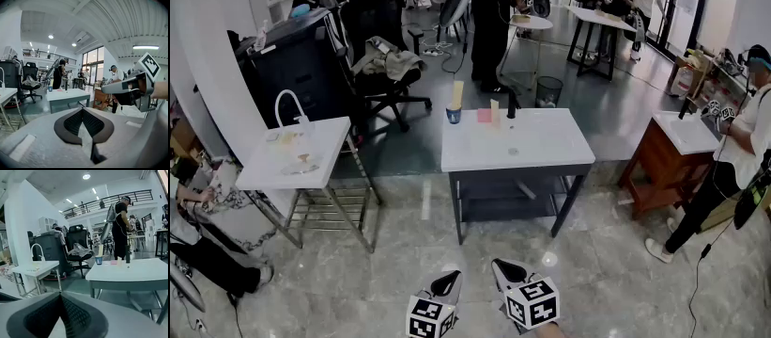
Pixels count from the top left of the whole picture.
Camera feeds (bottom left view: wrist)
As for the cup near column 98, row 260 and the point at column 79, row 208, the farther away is the point at column 79, row 208.
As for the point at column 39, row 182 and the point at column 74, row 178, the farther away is the point at column 74, row 178.
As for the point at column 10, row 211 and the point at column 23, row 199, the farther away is the point at column 23, row 199.
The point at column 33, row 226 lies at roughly 2.48 m from the camera.
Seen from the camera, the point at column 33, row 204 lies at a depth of 2.51 m.
